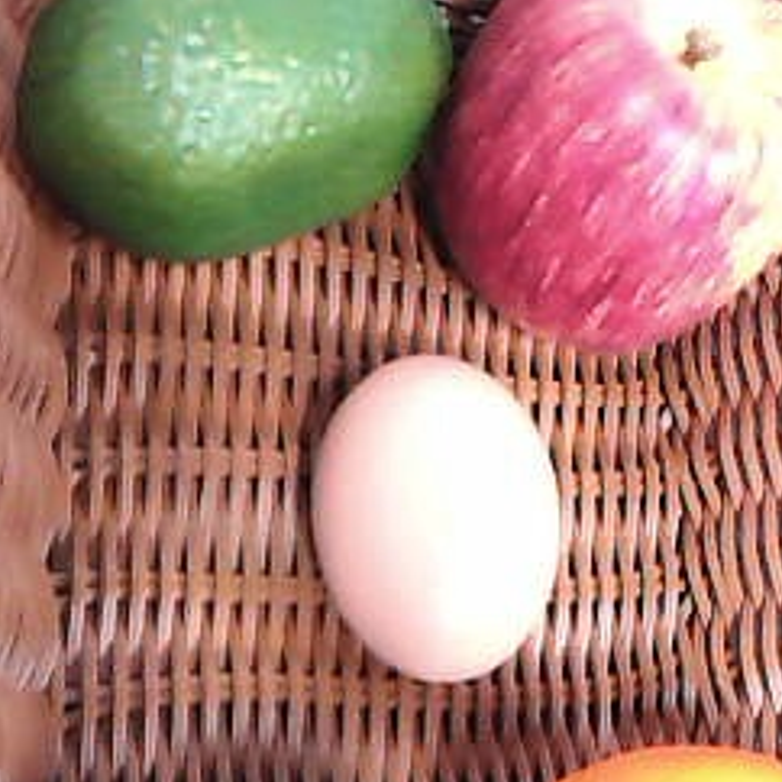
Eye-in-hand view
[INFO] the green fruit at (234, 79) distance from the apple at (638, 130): 0.069 m.
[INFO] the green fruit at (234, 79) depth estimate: 0.240 m.
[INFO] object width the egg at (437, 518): 0.044 m.
